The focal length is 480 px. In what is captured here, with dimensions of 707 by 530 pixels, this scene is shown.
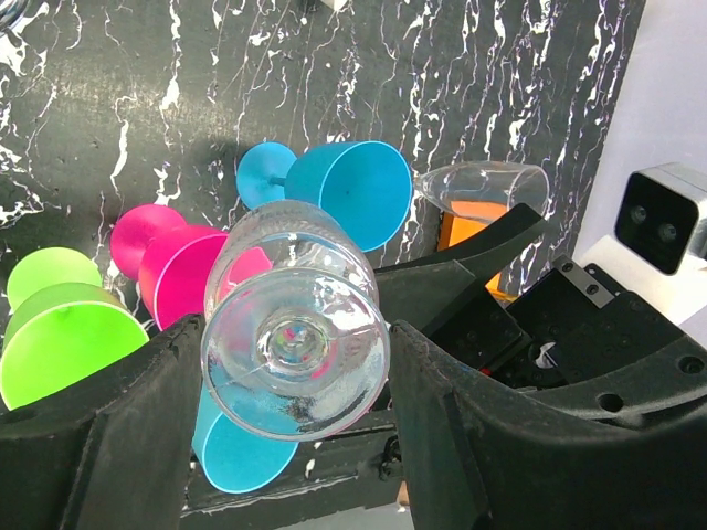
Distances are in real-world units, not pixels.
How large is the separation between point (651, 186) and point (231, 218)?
35.2 centimetres

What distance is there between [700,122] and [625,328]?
28.21 inches

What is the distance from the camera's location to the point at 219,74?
0.430 m

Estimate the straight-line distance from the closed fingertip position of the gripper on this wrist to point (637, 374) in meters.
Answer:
0.140

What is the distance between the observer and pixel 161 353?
10.4 cm

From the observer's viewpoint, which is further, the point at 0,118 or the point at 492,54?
the point at 492,54

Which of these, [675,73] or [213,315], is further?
[675,73]

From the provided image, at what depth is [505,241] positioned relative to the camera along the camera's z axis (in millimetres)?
275

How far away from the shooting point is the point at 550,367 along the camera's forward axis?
9.78 inches

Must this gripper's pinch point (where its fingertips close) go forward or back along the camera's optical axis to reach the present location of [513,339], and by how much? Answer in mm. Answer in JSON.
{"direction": "forward", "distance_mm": 114}

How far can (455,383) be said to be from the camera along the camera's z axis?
9.3cm

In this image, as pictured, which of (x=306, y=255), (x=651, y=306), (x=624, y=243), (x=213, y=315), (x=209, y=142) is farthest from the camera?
(x=209, y=142)

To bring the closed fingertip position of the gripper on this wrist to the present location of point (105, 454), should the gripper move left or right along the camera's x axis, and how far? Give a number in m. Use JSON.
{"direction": "left", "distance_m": 0.018}

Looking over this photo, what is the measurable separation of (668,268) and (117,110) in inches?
15.69

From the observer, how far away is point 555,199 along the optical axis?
2.613 ft

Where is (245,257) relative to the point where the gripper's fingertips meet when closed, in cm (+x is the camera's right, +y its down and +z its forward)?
(-1.8, -2.2, 1.2)

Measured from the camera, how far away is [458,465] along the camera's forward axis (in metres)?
0.080

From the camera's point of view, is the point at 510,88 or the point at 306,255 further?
the point at 510,88

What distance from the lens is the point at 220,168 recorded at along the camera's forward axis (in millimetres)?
452

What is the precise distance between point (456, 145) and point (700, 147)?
41.0 cm

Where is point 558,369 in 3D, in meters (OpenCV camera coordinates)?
(0.097, 0.050, 0.237)

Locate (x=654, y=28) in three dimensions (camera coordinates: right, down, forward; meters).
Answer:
(0.488, -0.386, 0.831)

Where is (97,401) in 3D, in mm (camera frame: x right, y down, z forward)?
(-44, 23, 77)

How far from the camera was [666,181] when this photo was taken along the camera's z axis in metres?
0.230

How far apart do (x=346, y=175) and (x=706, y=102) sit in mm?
656

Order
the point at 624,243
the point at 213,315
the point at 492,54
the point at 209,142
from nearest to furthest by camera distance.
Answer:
the point at 213,315, the point at 624,243, the point at 209,142, the point at 492,54

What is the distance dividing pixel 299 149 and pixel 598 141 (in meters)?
0.568
